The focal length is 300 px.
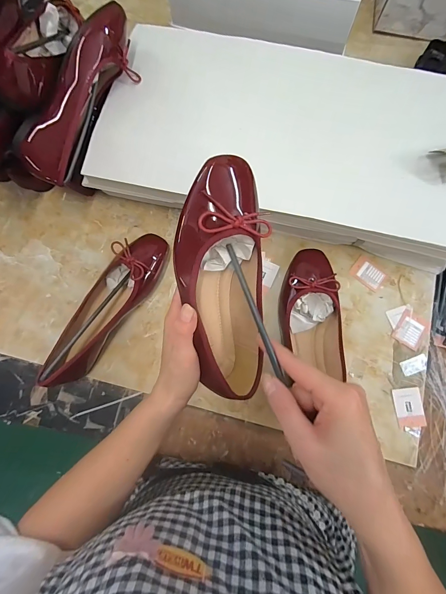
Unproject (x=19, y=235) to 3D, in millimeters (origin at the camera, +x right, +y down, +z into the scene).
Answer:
(-325, -101, 474)

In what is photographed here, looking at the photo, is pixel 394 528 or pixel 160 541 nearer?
pixel 394 528

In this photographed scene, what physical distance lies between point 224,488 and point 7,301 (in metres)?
0.410

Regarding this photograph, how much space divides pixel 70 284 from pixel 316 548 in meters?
0.441

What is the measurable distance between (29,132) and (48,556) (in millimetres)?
451

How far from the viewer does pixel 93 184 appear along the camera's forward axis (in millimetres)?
438

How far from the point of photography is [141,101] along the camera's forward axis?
1.358ft

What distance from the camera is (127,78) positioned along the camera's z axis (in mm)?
403

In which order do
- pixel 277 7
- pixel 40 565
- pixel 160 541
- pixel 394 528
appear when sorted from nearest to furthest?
pixel 394 528, pixel 160 541, pixel 40 565, pixel 277 7

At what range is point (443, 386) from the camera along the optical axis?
42.1 centimetres

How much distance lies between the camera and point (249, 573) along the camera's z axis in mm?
230

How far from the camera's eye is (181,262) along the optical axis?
11.14 inches

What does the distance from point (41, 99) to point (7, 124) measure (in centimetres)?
6.1

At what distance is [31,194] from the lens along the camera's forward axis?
482 mm

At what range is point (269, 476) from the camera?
415 millimetres

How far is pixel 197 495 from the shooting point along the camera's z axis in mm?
298

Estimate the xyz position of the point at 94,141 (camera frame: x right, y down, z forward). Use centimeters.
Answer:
(-17.8, -21.7, 39.9)

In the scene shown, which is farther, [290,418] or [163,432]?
[163,432]

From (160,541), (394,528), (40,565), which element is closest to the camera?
(394,528)

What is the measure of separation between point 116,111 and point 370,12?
525 mm

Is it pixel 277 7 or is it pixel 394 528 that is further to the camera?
pixel 277 7

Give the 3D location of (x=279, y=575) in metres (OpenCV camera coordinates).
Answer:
(0.042, 0.204, 0.232)

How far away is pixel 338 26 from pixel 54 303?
59.8 cm
